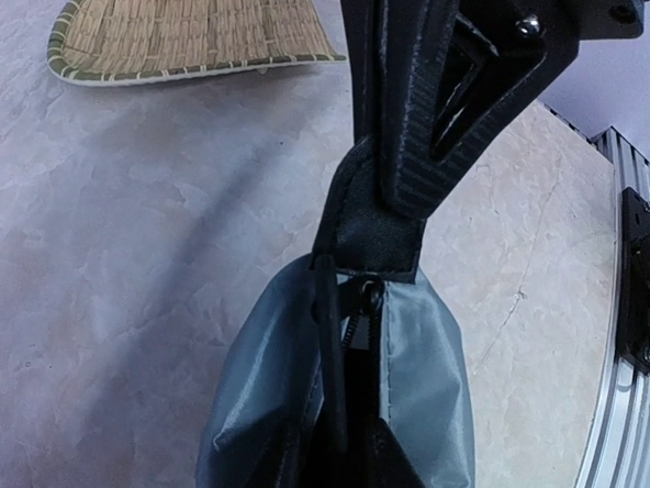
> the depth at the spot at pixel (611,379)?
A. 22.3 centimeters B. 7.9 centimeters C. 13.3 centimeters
A.
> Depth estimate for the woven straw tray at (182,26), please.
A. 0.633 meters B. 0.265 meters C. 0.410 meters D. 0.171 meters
B.
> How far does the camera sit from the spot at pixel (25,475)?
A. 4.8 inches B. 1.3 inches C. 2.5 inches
A.
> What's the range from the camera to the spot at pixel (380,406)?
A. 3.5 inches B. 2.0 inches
A.
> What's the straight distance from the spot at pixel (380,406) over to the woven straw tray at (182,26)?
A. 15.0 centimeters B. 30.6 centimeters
B.
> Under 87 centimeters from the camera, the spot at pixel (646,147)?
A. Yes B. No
A.
